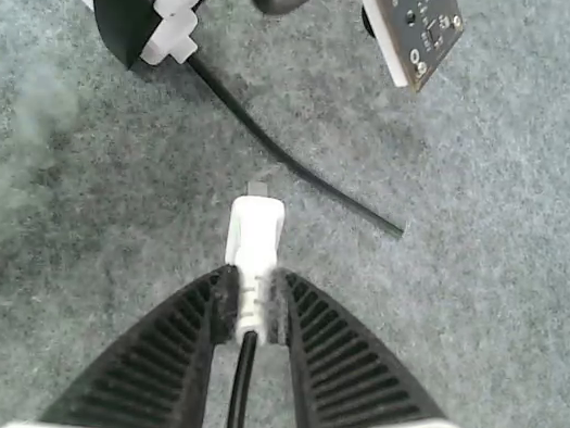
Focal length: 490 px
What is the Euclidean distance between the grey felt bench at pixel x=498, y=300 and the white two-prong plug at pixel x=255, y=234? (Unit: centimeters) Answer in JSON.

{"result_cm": 18.3}

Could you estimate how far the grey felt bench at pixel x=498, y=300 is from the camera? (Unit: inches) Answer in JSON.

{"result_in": 10.6}

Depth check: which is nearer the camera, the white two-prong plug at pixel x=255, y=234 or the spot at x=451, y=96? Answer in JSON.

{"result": "white two-prong plug at pixel x=255, y=234"}

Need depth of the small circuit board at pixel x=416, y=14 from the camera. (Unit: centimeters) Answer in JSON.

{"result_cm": 13.9}

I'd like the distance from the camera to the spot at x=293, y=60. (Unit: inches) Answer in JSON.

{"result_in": 9.8}

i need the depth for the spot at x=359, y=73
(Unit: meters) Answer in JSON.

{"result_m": 0.261}

